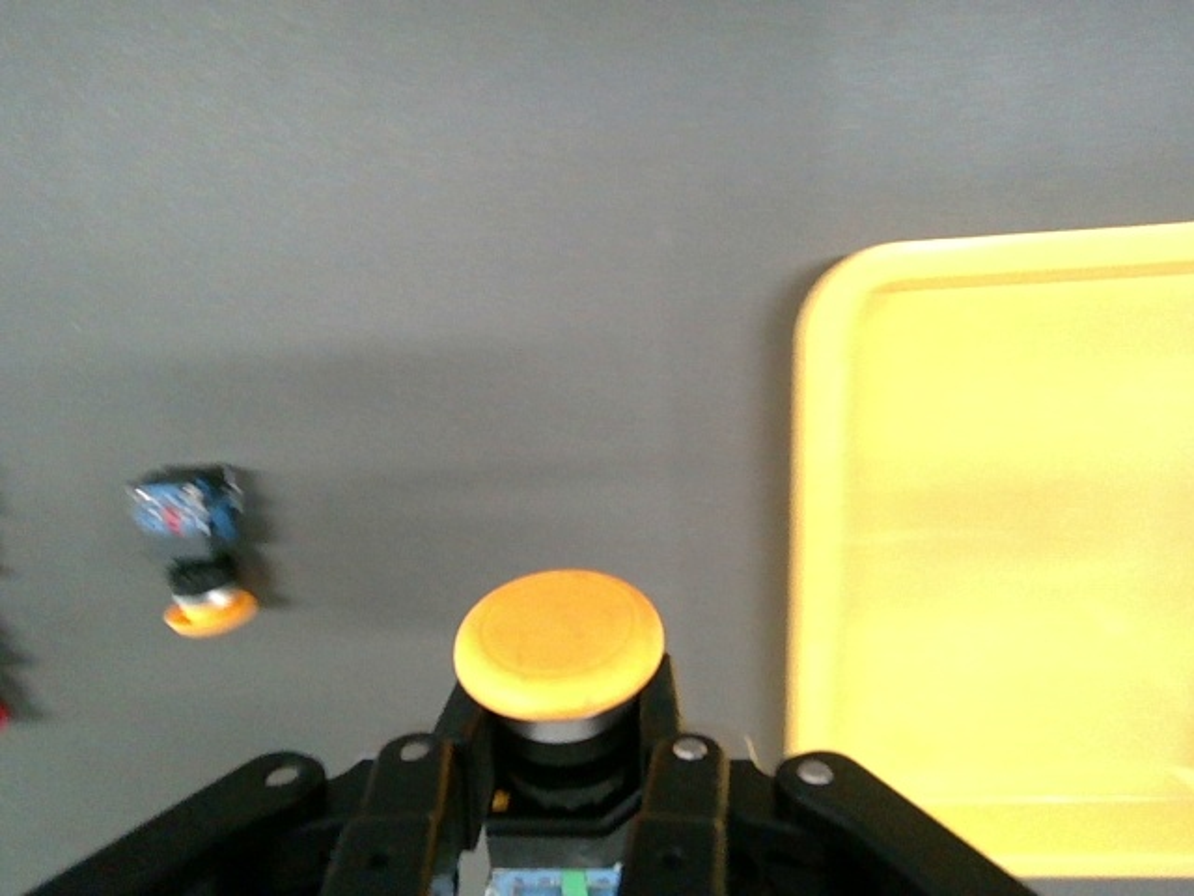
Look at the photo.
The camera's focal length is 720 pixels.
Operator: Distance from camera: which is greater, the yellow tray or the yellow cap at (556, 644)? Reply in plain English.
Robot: The yellow tray is the farther one.
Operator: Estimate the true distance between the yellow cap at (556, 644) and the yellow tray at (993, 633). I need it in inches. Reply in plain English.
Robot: roughly 12.4in
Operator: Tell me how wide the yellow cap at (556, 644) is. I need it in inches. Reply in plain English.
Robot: Roughly 1.5in.
